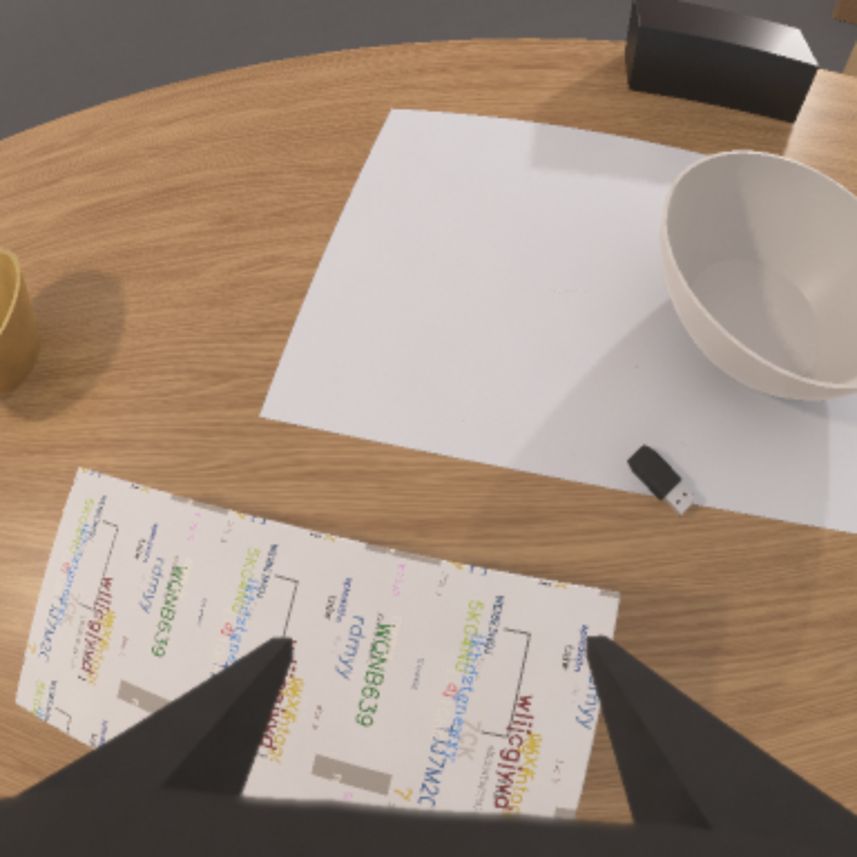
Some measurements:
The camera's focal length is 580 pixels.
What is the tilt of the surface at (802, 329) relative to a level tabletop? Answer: Approx. 0 degrees.
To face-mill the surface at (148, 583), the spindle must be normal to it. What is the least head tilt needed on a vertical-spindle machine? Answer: Approx. 0 degrees.
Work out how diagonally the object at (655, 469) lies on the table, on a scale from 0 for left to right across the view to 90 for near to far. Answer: Approx. 51 degrees.
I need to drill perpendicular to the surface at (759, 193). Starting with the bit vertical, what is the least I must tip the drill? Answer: Approx. 68 degrees.
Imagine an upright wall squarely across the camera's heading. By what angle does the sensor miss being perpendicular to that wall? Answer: Approx. 23 degrees.
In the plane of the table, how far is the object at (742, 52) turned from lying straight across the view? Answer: Approx. 9 degrees.
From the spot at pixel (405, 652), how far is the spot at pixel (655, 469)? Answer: Approx. 14.9 centimetres.
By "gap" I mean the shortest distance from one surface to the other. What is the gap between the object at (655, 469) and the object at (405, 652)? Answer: Approx. 5.9 centimetres.
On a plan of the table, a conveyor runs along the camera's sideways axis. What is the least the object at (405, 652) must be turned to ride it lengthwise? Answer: Approx. 13 degrees.
